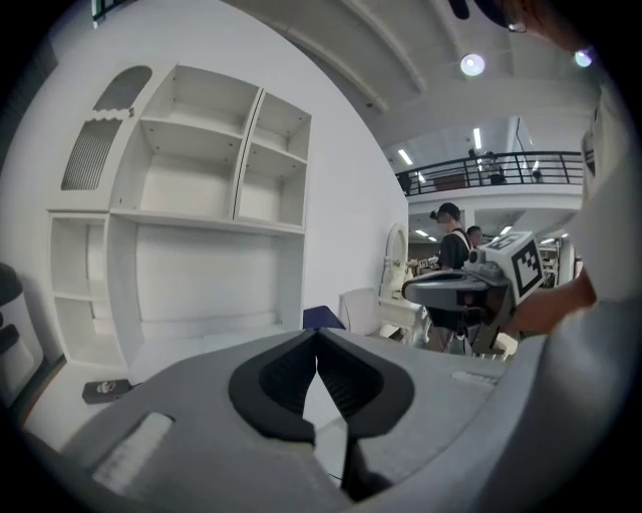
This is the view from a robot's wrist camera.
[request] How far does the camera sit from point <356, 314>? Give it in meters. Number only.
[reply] 1.148
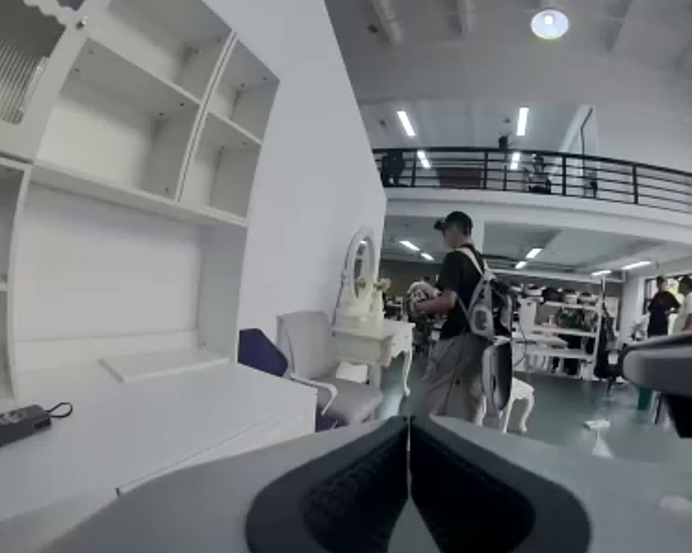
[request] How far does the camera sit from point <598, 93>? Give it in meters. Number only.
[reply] 3.102
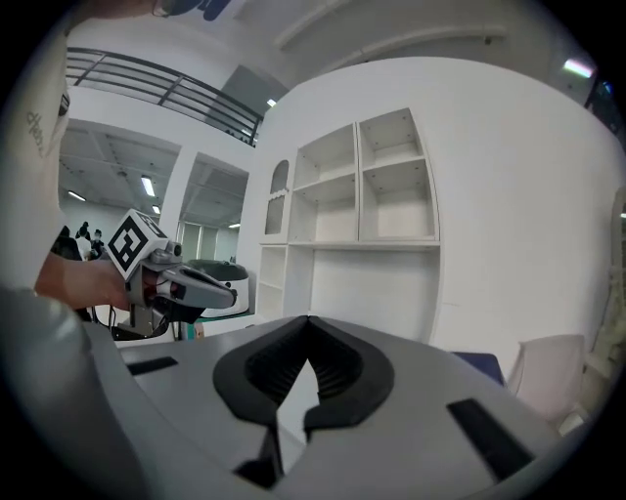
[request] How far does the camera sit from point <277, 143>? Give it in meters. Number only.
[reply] 1.575
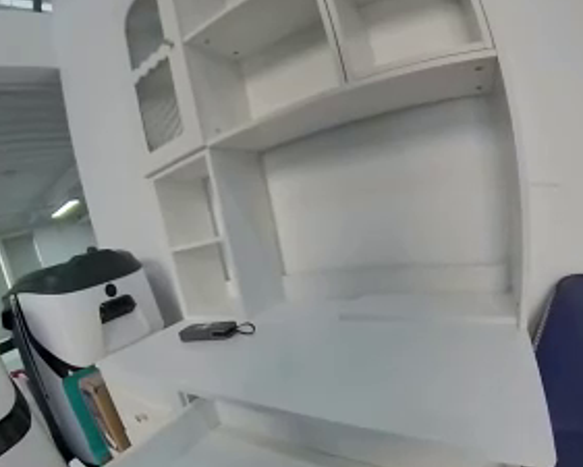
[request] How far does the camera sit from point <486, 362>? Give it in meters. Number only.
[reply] 0.438
